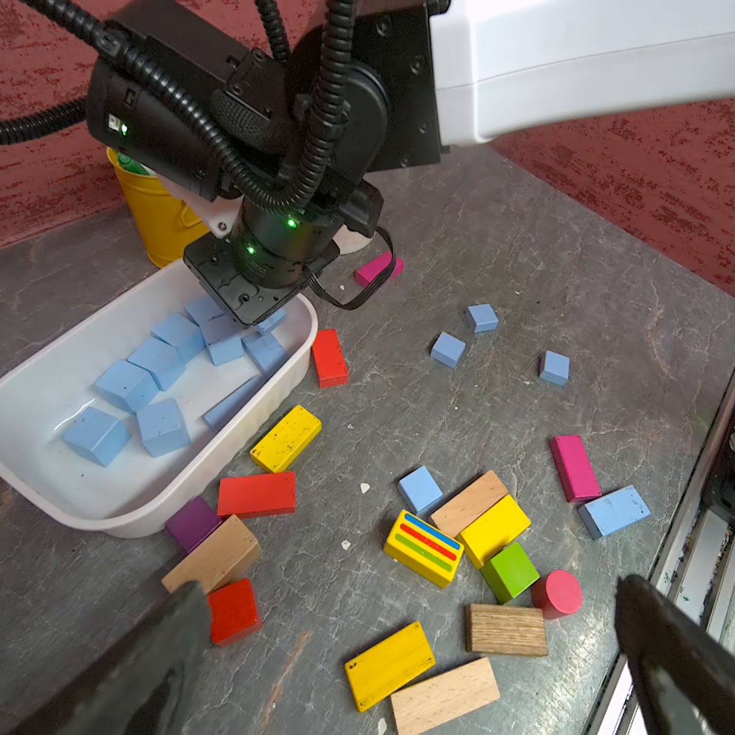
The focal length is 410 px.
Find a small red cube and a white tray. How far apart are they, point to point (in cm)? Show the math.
Small red cube: pixel (328, 353), depth ~ 43.2 cm
White tray: pixel (71, 478), depth ~ 33.6 cm
Offset across the image ~ 21.4 cm
Depth offset = 43.2 - 33.6 = 9.6 cm
Distance = sqrt(offset across the image**2 + depth offset**2) = sqrt(21.4**2 + 9.6**2) = 23.5 cm
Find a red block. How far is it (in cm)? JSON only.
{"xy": [234, 603], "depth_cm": 28.4}
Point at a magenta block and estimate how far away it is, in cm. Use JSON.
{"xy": [577, 476], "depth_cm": 39.6}
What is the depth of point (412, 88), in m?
0.170
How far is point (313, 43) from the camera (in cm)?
17.2
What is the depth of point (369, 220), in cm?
23.0
